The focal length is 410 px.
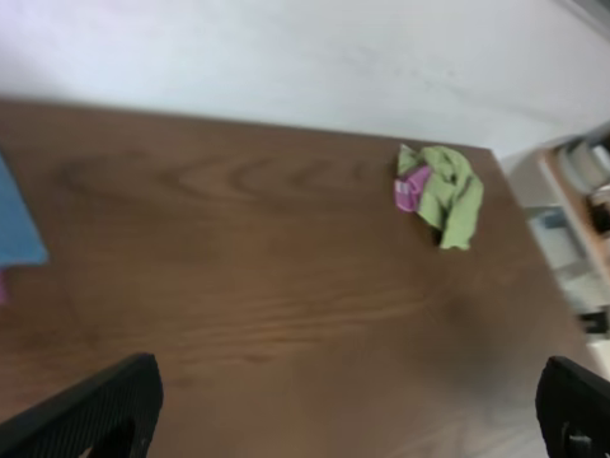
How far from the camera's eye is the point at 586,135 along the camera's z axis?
1.314 metres

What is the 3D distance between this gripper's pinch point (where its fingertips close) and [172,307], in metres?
0.410

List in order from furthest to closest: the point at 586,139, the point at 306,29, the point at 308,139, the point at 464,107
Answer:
the point at 586,139 > the point at 464,107 > the point at 308,139 > the point at 306,29

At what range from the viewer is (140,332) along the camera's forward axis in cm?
44.3

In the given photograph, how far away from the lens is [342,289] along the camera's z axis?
1.987 feet

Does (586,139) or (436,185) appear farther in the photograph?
(586,139)

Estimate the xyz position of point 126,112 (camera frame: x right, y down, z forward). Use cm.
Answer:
(-22.8, -15.0, 55.5)

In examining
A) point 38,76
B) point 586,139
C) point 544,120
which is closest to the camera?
point 38,76

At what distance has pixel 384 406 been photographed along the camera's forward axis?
551 mm

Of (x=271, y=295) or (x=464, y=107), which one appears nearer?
(x=271, y=295)

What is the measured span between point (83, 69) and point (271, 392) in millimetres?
444

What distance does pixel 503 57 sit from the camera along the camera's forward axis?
0.776m

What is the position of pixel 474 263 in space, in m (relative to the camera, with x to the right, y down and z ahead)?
(0.346, 0.071, 0.810)

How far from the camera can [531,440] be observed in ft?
2.181

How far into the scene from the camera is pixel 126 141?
1.758 feet

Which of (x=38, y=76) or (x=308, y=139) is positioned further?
(x=308, y=139)

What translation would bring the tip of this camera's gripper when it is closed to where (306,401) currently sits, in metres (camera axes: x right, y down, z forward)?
(-0.005, 0.174, 0.404)

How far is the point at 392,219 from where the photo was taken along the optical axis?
737 millimetres

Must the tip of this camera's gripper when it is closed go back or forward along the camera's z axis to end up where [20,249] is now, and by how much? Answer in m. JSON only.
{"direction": "forward", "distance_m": 0.297}

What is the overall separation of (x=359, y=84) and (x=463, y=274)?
0.405m

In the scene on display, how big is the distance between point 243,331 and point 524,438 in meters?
0.525

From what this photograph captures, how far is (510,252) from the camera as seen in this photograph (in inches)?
35.58

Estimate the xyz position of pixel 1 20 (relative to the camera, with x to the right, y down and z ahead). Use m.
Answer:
(-0.304, -0.210, 0.446)

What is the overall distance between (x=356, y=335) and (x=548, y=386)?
0.509m

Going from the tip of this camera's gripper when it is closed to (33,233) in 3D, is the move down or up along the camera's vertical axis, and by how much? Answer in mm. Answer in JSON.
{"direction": "up", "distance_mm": 30}

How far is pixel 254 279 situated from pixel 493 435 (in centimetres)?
45.9

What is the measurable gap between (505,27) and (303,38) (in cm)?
38.3
